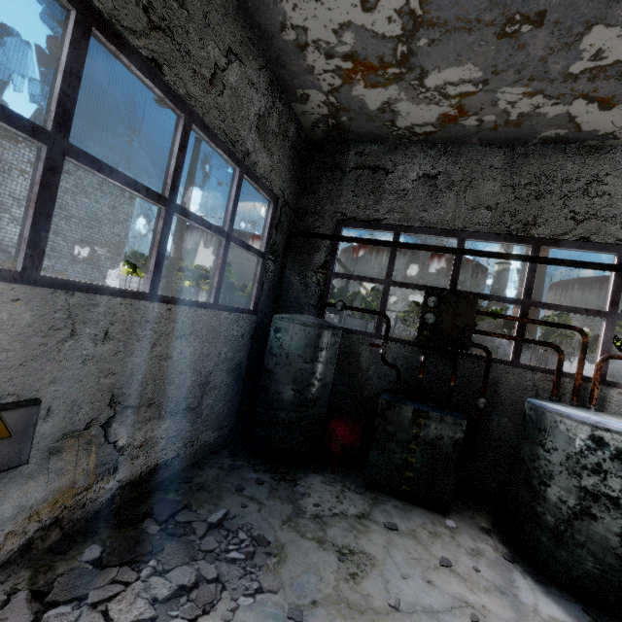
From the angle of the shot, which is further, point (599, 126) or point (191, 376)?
point (599, 126)

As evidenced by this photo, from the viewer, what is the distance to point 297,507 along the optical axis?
4586 mm

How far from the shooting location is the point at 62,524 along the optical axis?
3275mm

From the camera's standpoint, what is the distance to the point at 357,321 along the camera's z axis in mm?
39656

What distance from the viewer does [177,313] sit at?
14.1ft

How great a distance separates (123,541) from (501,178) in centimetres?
821

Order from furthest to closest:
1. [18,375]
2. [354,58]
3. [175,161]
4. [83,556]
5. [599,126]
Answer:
[599,126]
[354,58]
[175,161]
[83,556]
[18,375]

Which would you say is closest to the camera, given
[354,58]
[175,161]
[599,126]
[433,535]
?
[175,161]

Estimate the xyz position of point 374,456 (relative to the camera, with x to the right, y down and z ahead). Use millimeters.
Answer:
(1127, 2571, 5504)

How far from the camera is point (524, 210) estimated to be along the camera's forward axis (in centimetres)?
598

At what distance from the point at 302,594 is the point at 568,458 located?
3737mm

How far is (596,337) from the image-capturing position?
3181 centimetres

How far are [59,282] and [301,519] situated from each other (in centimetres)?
413

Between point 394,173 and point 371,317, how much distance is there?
35.9m

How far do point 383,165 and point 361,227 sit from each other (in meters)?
1.44

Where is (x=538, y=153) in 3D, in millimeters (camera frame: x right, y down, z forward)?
(4380, -3035, 5977)

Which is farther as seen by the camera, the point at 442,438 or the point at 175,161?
the point at 442,438

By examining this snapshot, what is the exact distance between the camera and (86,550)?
3.19 m

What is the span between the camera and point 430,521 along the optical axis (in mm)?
4898

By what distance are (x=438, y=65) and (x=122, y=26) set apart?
424 centimetres

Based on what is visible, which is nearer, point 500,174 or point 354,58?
point 354,58

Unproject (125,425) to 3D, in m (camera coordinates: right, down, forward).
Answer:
(-2.27, 1.40, 3.82)

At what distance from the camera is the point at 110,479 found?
374 cm
